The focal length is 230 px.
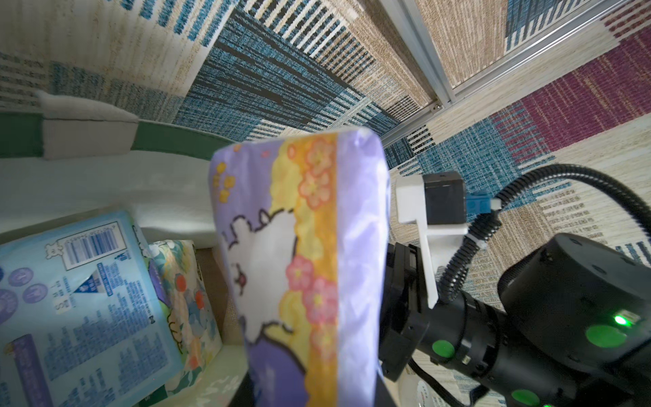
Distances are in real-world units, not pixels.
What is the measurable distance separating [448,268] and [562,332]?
72 millimetres

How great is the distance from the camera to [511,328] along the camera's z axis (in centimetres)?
17.2

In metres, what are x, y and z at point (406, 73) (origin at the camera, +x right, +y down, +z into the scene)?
(0.196, -0.249, 0.485)

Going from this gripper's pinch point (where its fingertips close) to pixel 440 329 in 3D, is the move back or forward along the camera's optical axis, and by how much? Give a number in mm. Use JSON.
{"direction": "forward", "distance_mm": 78}

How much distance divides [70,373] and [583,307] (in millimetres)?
327

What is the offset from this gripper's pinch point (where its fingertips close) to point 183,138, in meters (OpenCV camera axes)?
(-0.090, -0.088, 0.061)

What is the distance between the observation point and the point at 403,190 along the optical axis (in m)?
0.17

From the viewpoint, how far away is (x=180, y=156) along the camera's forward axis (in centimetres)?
17.2

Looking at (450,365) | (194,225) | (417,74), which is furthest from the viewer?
(417,74)

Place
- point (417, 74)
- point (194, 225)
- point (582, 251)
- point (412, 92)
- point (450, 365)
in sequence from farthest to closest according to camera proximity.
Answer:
1. point (412, 92)
2. point (417, 74)
3. point (194, 225)
4. point (450, 365)
5. point (582, 251)

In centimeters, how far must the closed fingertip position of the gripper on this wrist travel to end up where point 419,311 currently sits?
10.8

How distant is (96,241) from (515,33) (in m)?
0.73

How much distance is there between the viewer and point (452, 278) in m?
0.17

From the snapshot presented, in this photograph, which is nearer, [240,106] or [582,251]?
[582,251]

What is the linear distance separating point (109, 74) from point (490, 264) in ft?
2.59

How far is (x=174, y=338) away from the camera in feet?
0.63

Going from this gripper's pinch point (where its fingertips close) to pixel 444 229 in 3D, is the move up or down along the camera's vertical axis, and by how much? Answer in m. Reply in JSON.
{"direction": "up", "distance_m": 0.029}

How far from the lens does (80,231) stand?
6.73 inches

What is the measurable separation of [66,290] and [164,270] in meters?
0.08

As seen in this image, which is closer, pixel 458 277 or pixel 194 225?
pixel 458 277

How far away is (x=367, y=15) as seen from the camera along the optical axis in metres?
0.32

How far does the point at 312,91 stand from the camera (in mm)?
439

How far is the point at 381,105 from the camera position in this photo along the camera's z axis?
58.5 centimetres

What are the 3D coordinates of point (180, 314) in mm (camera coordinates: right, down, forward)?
(-136, 112, 231)

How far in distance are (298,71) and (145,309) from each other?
357 mm

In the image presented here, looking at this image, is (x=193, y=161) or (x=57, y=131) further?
(x=193, y=161)

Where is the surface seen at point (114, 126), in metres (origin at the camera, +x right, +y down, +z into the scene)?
(-0.110, -0.037, 0.124)
